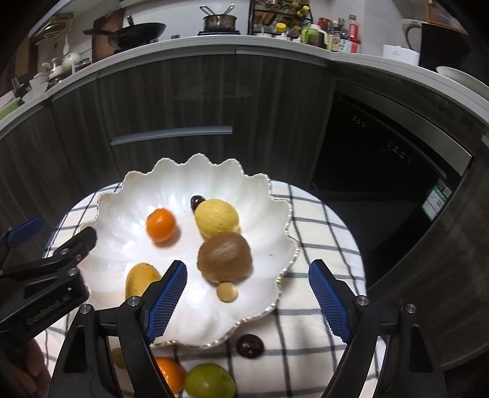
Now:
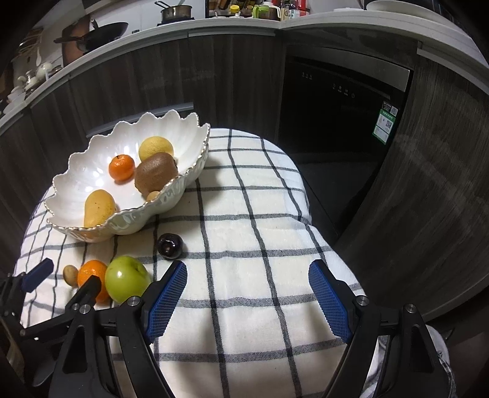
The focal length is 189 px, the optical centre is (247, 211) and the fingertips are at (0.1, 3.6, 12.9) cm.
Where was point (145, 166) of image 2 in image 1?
[217, 251]
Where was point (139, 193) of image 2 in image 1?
[204, 280]
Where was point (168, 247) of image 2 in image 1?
[250, 350]
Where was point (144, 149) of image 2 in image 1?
[205, 219]
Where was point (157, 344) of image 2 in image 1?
out of view
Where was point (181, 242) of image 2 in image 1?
[262, 344]
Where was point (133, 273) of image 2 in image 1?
[222, 384]
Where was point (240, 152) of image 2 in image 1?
[305, 223]
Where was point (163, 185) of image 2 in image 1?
[238, 278]
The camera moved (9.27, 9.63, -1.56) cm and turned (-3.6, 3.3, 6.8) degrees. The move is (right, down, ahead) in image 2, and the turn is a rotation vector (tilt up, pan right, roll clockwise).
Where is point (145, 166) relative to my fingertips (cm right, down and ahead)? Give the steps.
Same point in image 1: (217, 251)
Lens distortion: too large to triangulate
Depth ≈ 21.3 cm
Right of the camera ≈ -13.1 cm
Down from the camera ≈ -5.7 cm
Offset = (right, down, depth) - fingertips = (-13.1, -5.7, 21.3) - (0.1, 3.6, 12.9) = (-13.2, -9.3, 8.4) cm
Between the fingers? no
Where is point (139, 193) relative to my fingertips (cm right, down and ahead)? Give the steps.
Same point in image 1: (204, 280)
Lens distortion: too large to triangulate
Depth ≈ 24.7 cm
Right of the camera ≈ -16.1 cm
Down from the camera ≈ -2.7 cm
Offset = (right, down, depth) - fingertips = (-16.1, -2.7, 24.7) - (0.1, 3.6, 12.9) = (-16.2, -6.3, 11.8) cm
Between the fingers? no
